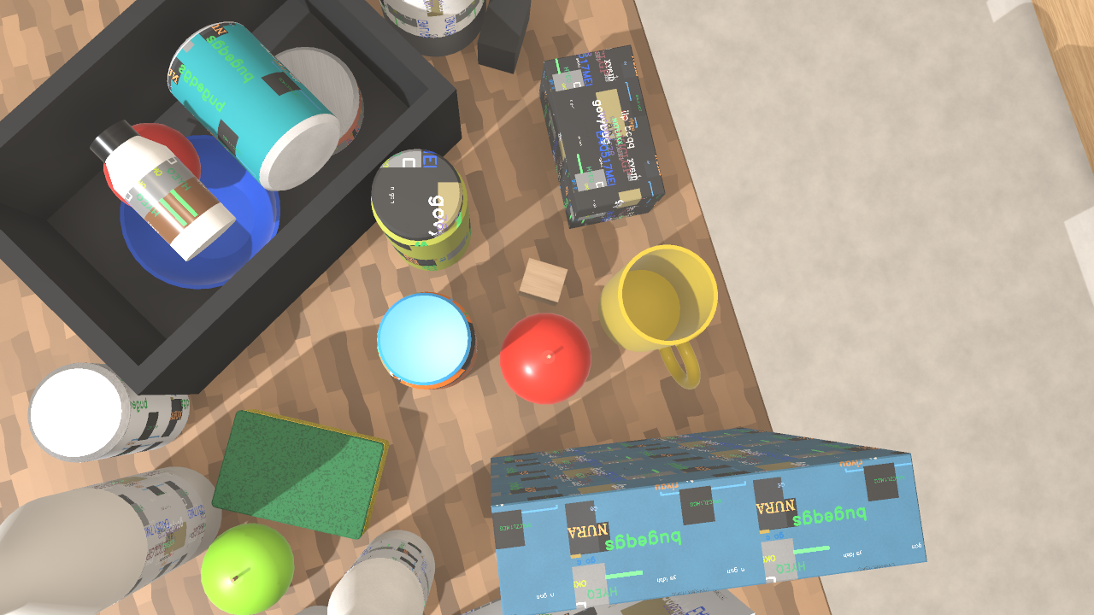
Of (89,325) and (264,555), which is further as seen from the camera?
(264,555)

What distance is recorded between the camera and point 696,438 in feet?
2.161

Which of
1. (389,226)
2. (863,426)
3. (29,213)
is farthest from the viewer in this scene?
(863,426)

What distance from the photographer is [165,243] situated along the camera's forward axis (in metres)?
0.687

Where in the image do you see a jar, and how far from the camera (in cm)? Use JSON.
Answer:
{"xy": [422, 208], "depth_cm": 56.7}

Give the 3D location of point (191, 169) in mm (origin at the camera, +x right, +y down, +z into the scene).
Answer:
(-263, -102, 634)

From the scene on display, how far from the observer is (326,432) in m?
0.655

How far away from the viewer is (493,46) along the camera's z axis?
686 millimetres

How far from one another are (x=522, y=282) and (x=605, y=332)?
0.086m

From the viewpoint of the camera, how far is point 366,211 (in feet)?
2.182

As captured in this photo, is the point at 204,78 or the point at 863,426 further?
the point at 863,426

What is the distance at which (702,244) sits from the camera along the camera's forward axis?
2.394 feet

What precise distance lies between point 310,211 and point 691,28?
4.279 ft

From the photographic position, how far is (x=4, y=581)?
42.0 centimetres

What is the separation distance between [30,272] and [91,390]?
0.296 feet

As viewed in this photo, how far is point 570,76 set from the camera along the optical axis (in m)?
0.660

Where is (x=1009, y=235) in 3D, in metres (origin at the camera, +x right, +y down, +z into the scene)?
(0.925, -0.144, 1.715)

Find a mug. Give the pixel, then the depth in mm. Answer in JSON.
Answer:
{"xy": [661, 307], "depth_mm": 718}

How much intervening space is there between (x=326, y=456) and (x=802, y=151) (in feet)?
4.323
